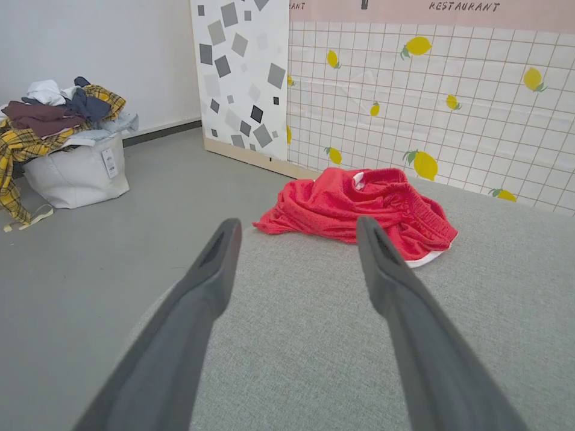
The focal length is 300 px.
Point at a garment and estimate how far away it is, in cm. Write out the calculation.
Position in the image: (319, 208)
Edges: (282, 189), (454, 229)
Size in pixels = sqrt((454 - 282)^2 + (229 - 189)^2) = 177 px
Physical size ≈ 20.7 cm
Depth = focal length * physical size / size in pixels = 300 * 20.7 / 177 = 35.1 cm
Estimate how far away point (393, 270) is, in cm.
10.2
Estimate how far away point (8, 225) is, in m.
1.042
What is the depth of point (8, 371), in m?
0.596
